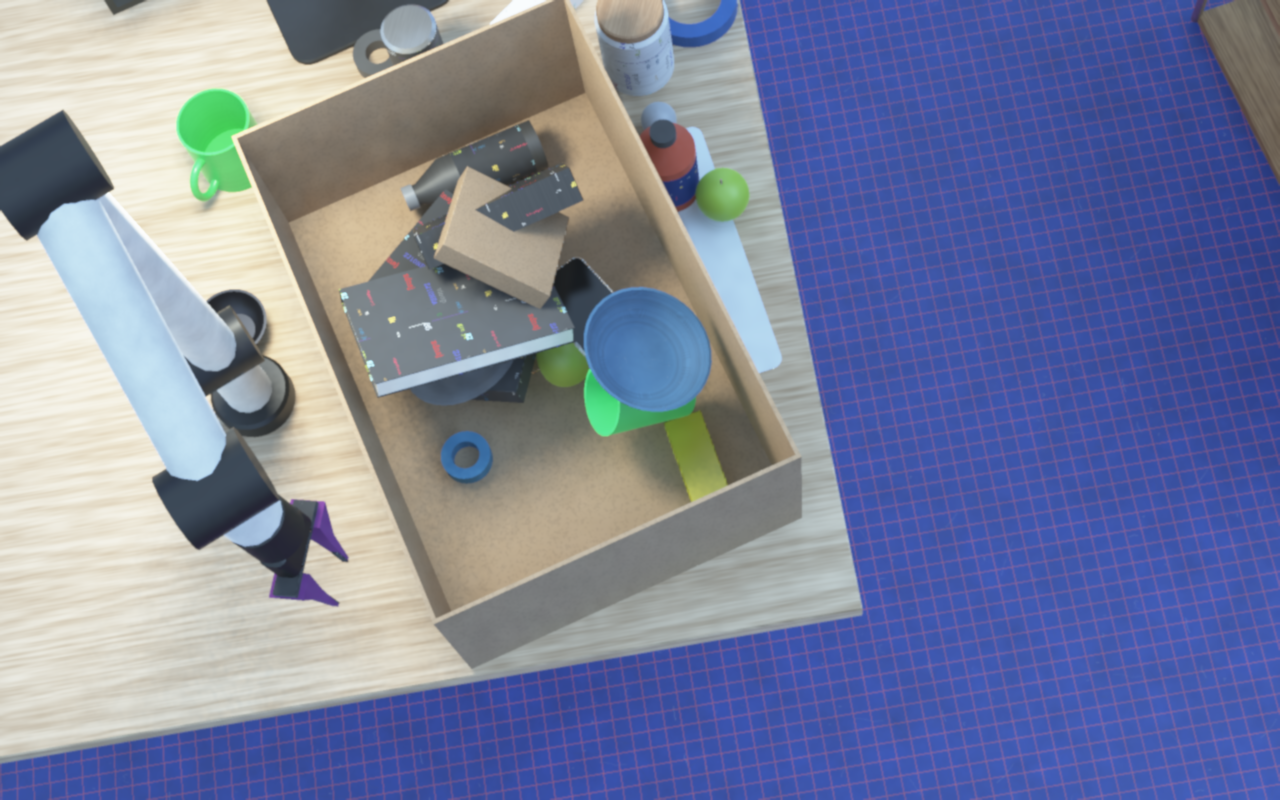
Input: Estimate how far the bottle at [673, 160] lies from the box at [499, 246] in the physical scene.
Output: roughly 0.8 ft
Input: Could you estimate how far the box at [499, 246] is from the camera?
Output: roughly 6.6 ft
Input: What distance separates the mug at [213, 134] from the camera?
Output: roughly 7.4 ft
